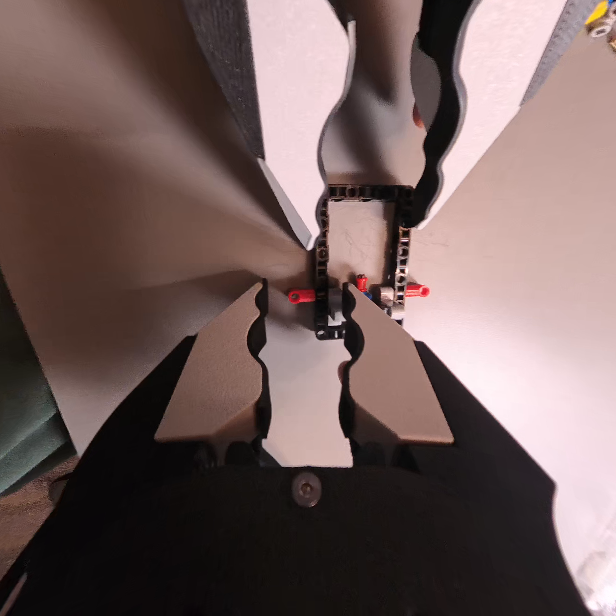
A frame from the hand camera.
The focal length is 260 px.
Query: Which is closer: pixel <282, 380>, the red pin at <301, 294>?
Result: That's the red pin at <301, 294>.
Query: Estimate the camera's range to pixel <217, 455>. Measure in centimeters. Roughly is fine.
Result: 7 centimeters from the camera.
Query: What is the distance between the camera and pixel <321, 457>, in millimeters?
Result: Roughly 200 millimeters.
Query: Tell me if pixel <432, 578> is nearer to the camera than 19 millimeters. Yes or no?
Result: no
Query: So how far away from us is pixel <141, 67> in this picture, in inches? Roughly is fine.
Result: It's about 5 inches away.
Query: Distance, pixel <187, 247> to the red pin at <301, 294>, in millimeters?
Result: 68 millimeters
